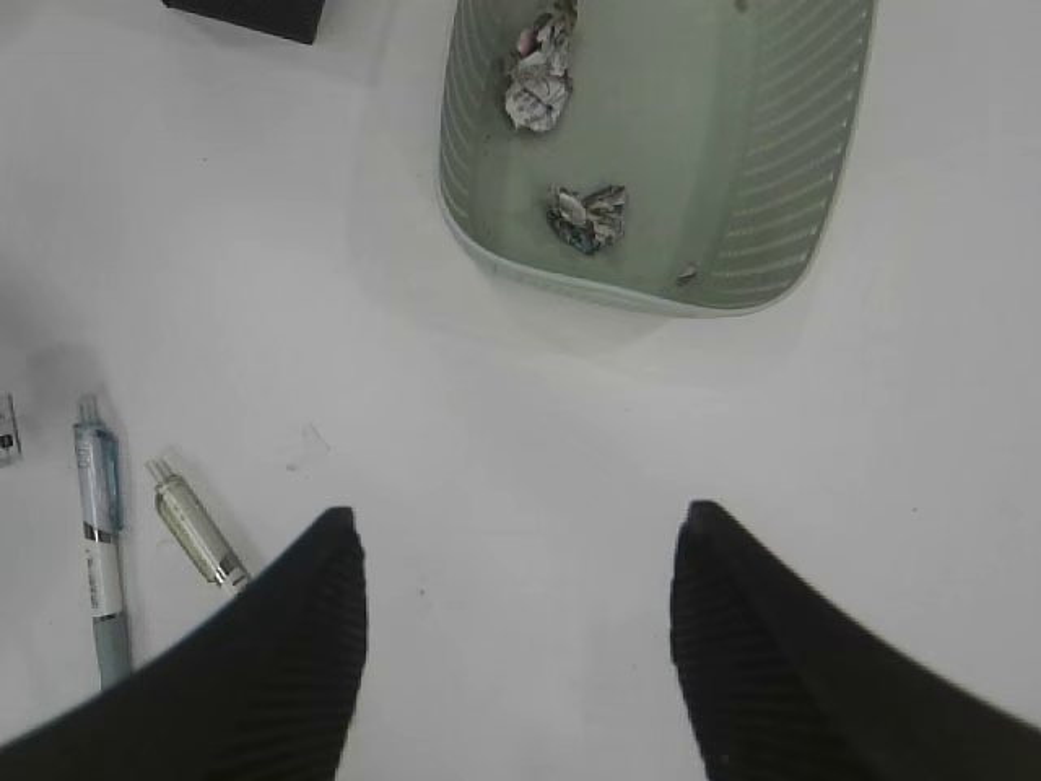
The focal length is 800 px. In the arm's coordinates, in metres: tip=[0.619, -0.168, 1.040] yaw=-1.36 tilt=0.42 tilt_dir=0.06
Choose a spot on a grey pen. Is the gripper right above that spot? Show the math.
Grey pen: at (95, 443)
Where the gripper would land: (469, 405)
Offset right in the image ≈ -0.163 m
Offset up in the image ≈ -0.014 m
Image right, in the arm's axes = (cos(yaw), sin(yaw)) = (cos(-1.36), sin(-1.36)) = (0.209, -0.978)
Image up, in the arm's axes = (-sin(yaw), cos(yaw)) = (0.978, 0.209)
Move = offset right · image right + offset up · image up = -0.163 · (0.209, -0.978) + (-0.014) · (0.978, 0.209) = (-0.048, 0.156) m
New position = tip + move = (0.619, -0.168) + (-0.048, 0.156) = (0.571, -0.012) m
Length of the move = √((-0.048)² + 0.156²) = 0.163 m
Lined up (within 0.02 m)? 0.163 ≥ 0.02, so no
